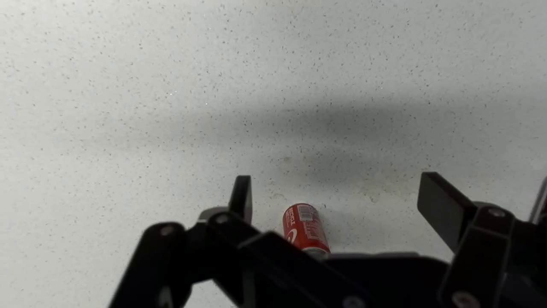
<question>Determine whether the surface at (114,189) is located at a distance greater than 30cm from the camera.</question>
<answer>Yep</answer>
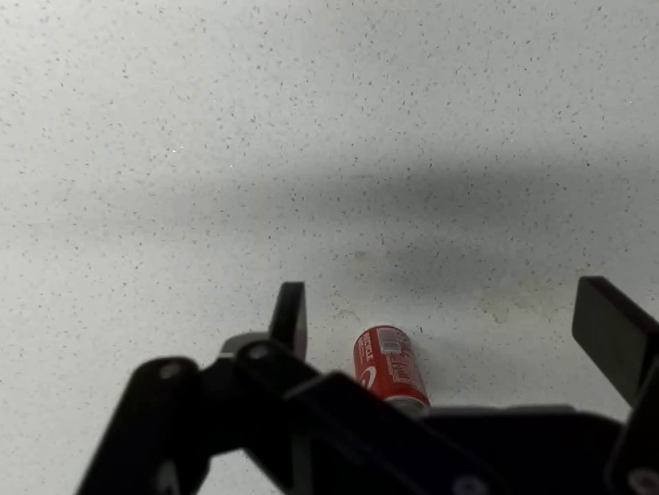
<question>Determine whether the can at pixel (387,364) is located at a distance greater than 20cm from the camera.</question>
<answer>Yep</answer>
